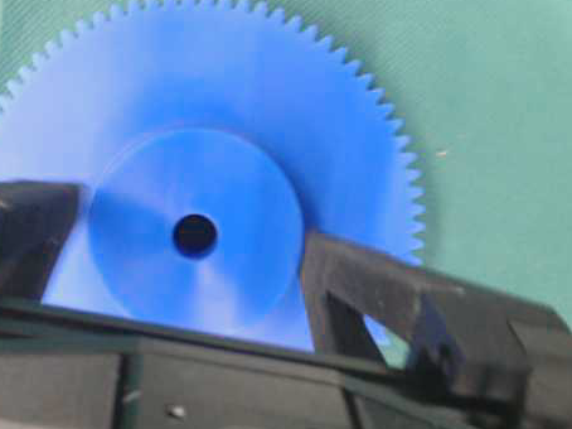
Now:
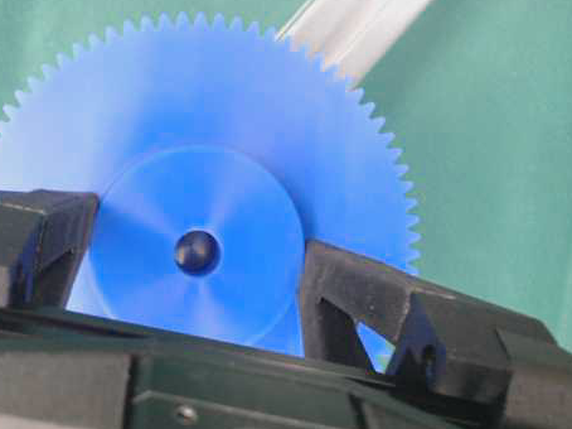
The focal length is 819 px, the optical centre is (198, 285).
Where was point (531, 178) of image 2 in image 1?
out of view
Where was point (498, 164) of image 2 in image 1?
out of view
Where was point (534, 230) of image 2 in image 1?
out of view
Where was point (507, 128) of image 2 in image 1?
out of view
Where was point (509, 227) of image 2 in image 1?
out of view
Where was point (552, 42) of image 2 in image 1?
out of view
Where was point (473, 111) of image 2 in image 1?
out of view
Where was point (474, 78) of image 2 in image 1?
out of view
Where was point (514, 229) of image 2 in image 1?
out of view
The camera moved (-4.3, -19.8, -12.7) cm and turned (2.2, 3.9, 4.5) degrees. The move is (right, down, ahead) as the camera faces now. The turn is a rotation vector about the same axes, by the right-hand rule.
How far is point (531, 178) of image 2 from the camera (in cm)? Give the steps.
Same point in image 1: out of view, so can't triangulate
Depth ≈ 28.6 cm
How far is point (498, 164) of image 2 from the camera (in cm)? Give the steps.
Same point in image 1: out of view, so can't triangulate
Depth ≈ 28.4 cm
